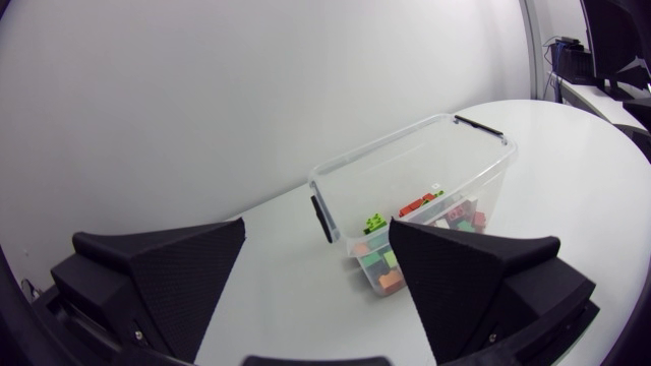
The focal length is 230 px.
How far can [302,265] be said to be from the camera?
1.381 ft

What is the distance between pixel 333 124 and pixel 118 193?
0.718m

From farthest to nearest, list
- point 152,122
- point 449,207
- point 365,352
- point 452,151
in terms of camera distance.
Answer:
point 152,122
point 452,151
point 365,352
point 449,207

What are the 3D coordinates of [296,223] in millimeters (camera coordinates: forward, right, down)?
(544, -47, 139)

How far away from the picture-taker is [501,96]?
84.1 centimetres

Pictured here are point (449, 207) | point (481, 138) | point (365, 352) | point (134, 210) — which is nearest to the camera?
point (449, 207)

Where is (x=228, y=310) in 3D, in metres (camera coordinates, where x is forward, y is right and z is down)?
(0.364, -0.171, 0.284)

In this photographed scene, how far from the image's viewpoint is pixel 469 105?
79.0cm

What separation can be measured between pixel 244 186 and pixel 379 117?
1.516ft

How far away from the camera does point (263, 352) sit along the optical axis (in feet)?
0.898

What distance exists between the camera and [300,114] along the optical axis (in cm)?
62.0

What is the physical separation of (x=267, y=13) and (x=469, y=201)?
1.940 ft

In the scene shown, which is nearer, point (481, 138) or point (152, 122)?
point (481, 138)

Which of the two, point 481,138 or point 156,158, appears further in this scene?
point 156,158

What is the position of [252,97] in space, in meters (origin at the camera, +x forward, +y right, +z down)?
(0.565, -0.164, -0.178)

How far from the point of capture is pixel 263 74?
55.1cm

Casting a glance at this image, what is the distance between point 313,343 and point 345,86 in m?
0.611

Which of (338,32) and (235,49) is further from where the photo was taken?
(338,32)

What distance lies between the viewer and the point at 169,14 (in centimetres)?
40.6

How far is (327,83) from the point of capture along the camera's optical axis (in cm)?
60.7

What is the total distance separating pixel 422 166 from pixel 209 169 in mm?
539

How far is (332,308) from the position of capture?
321mm

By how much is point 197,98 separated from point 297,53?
0.933ft
